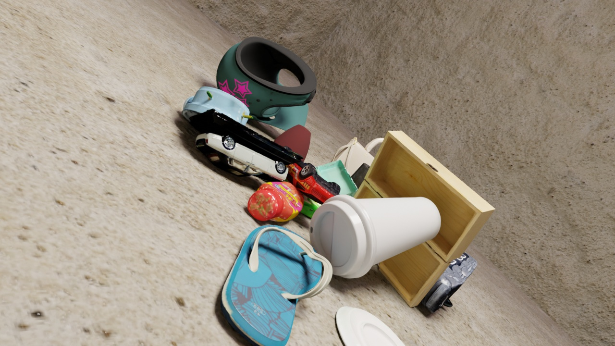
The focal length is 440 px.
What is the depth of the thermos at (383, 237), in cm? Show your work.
Opposite edges: (320, 254), (427, 198)
Actual size across the view ≈ 20.4 cm
Apparent size = sqrt((427 - 320)^2 + (254 - 198)^2) = 121 px
Distance from the camera = focal length * actual size / apparent size = 440 * 20.4 / 121 = 74.2 cm
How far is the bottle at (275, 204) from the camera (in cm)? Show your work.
Opposite edges: (248, 201), (303, 201)
Actual size across the view ≈ 9.1 cm
Apparent size = 303 - 248 = 55 px
Distance from the camera = focal length * actual size / apparent size = 440 * 9.1 / 55 = 72.8 cm
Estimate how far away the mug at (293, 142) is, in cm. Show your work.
Opposite edges: (275, 138), (305, 157)
Actual size across the view ≈ 8.4 cm
Apparent size = sqrt((305 - 275)^2 + (157 - 138)^2) = 36 px
Distance from the camera = focal length * actual size / apparent size = 440 * 8.4 / 36 = 102.7 cm
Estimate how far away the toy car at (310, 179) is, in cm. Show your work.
Opposite edges: (288, 164), (330, 197)
Actual size across the view ≈ 10.2 cm
Apparent size = sqrt((330 - 288)^2 + (197 - 164)^2) = 53 px
Distance from the camera = focal length * actual size / apparent size = 440 * 10.2 / 53 = 84.7 cm
